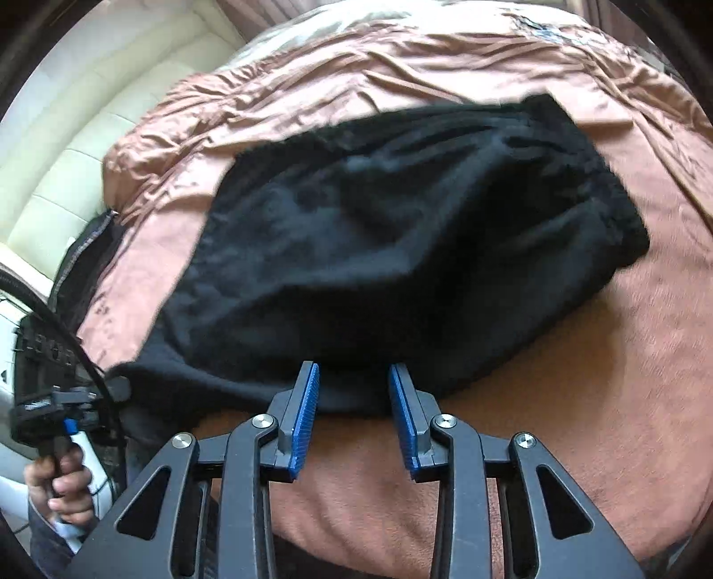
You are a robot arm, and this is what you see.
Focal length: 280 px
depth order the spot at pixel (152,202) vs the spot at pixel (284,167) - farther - the spot at pixel (152,202)
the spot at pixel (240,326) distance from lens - 157mm
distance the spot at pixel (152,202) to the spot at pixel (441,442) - 651mm
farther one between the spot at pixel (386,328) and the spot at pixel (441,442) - the spot at pixel (386,328)
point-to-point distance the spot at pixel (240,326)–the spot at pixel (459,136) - 171mm
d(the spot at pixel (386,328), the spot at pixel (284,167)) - 185mm
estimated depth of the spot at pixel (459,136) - 134mm
